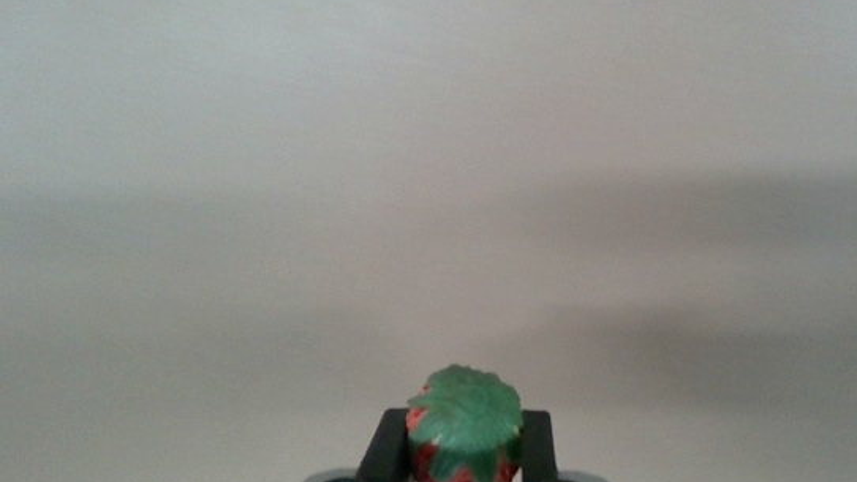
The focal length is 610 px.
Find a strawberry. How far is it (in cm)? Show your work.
Location: (465, 419)
Endpoints: (408, 435), (519, 435)
Size in the image = 519 - 408 = 111 px
True size ≈ 2.6 cm
Depth = focal length · true size / size in the image = 610 · 2.6 / 111 = 14.3 cm
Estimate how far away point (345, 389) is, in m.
0.30
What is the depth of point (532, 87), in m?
0.26
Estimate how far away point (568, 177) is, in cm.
26.9
